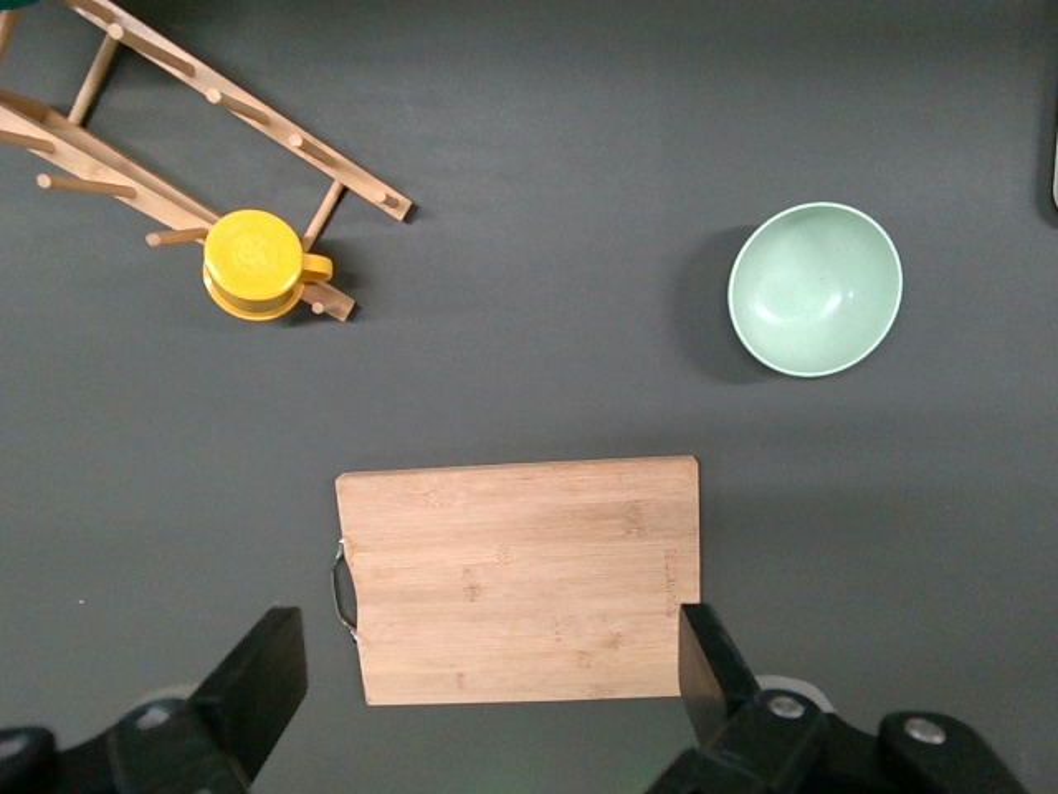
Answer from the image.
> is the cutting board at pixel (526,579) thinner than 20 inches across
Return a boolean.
true
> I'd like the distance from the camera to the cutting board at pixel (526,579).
about 59.9 centimetres
